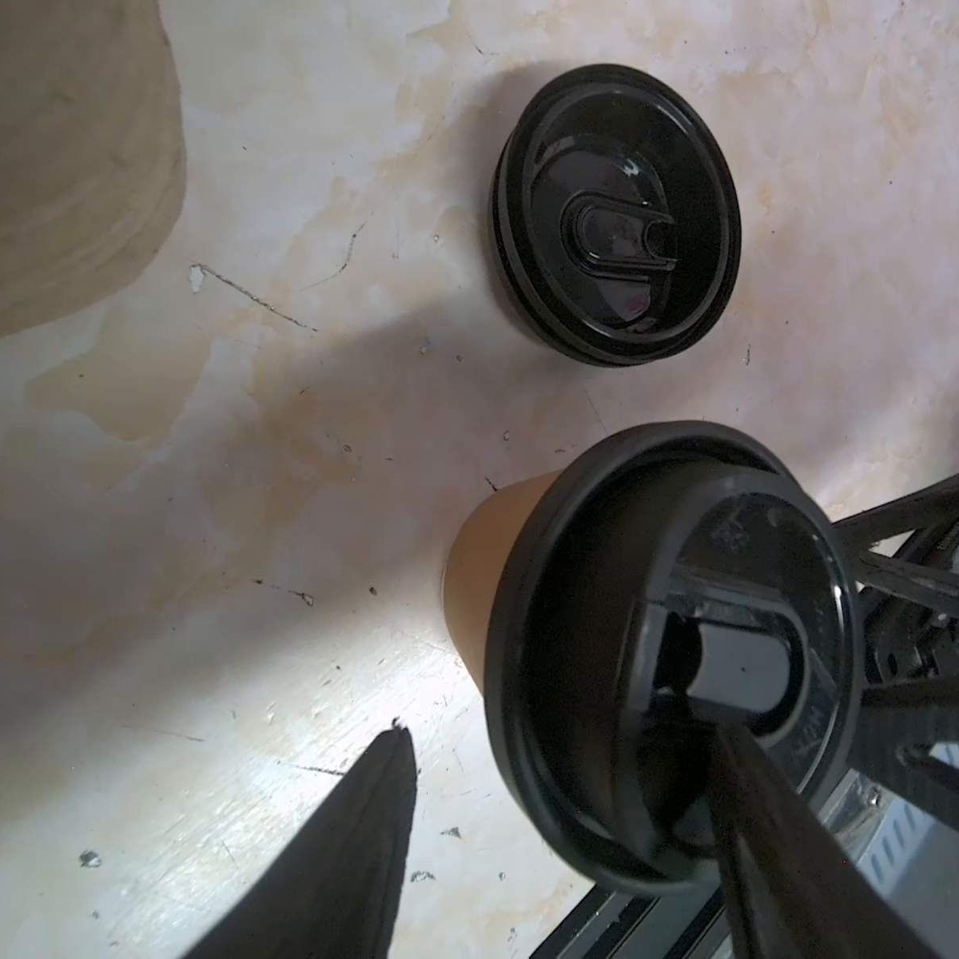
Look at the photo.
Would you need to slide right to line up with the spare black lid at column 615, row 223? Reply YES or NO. YES
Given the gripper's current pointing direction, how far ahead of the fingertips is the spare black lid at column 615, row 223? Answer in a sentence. Along where the gripper points, the separation between its tips and the spare black lid at column 615, row 223 is 14.7 centimeters.
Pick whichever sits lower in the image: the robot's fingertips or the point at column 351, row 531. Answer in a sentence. The robot's fingertips are lower in the image.
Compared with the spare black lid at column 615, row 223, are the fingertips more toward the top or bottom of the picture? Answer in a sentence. The fingertips are nearer the bottom of the picture than the spare black lid at column 615, row 223.
